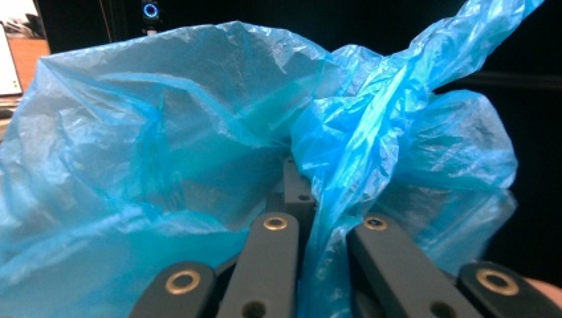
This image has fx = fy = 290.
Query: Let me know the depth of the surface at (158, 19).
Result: approx. 1.41m
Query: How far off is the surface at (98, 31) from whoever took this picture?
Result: approx. 1.36m
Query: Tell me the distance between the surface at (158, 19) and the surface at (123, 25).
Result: approx. 0.18m
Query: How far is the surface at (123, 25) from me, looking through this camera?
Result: approx. 1.42m
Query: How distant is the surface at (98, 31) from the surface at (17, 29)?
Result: approx. 3.24m
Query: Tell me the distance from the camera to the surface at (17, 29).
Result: approx. 3.44m
